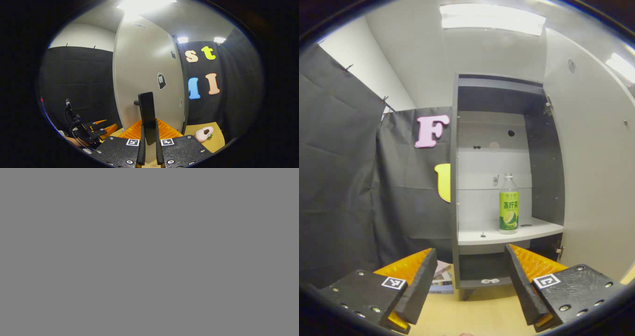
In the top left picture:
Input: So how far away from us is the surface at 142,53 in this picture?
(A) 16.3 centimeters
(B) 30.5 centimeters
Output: A
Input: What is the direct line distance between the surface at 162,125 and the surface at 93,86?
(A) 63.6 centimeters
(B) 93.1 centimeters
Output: B
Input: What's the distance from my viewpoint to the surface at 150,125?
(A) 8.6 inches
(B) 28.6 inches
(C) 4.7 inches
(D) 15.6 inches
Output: C
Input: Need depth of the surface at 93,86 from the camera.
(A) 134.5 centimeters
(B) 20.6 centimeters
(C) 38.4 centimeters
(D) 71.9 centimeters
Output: D
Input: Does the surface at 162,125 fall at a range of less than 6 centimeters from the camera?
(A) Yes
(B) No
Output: B
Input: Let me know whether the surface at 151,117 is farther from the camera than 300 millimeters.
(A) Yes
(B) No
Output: B
